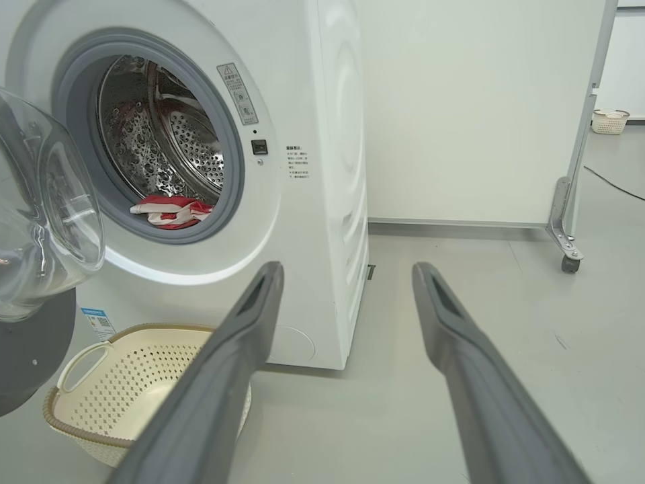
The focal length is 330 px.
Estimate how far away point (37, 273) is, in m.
0.346
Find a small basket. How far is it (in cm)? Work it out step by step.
Location: (100, 412)
Edges: (74, 439), (157, 324)
Span in pixels = √((157 − 74)² + (439 − 324)²) = 142 px
True span ≈ 24.4 cm
Depth = focal length × true span / span in pixels = 330 × 24.4 / 142 = 56.7 cm
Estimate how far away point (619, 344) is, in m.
0.700
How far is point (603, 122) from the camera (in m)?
2.300
